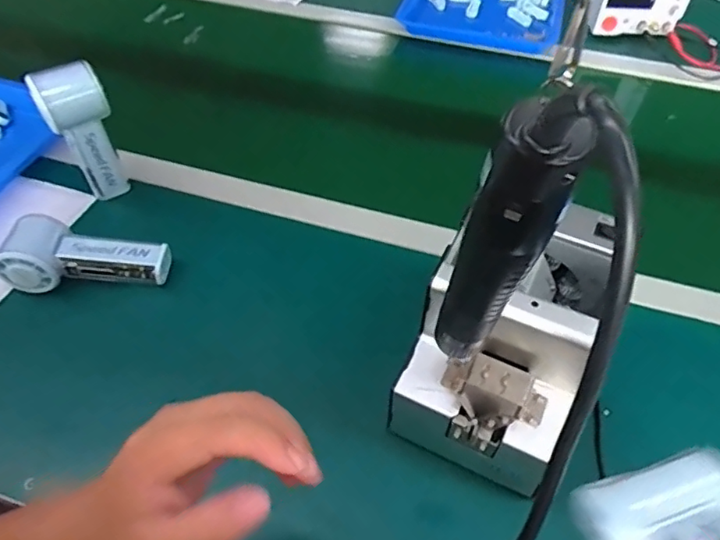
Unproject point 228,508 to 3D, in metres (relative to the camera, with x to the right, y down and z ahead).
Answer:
(-0.057, 0.103, 0.238)

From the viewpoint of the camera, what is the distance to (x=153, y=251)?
553 mm

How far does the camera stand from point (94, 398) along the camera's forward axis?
1.950ft

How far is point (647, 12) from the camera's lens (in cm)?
86.2

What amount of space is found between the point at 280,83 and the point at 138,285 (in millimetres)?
698

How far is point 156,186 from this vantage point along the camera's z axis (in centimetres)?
63.8

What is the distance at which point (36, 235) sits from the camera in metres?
0.554

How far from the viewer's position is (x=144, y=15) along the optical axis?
949 millimetres

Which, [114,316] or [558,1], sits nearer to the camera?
[114,316]

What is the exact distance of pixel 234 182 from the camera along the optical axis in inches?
24.80

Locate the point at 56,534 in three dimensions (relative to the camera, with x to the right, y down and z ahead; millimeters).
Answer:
(-146, 127, 264)

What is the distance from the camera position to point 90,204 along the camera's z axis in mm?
642

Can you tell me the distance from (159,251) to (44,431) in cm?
24.0

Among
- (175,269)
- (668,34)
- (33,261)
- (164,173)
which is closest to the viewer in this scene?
(33,261)

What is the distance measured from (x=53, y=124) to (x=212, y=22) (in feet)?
1.515

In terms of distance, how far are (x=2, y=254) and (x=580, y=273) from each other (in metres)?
0.519

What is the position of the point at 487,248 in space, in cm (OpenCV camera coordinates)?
(6.1, -1.0, 26.4)

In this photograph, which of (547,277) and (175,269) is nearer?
(547,277)

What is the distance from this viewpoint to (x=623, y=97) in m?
0.958

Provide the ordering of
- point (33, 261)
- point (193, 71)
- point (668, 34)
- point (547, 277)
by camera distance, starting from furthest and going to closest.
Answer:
point (193, 71) > point (668, 34) > point (33, 261) > point (547, 277)

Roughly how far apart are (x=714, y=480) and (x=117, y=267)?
0.511 m

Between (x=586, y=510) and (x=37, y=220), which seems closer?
(x=586, y=510)

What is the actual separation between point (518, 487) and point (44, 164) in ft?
2.051
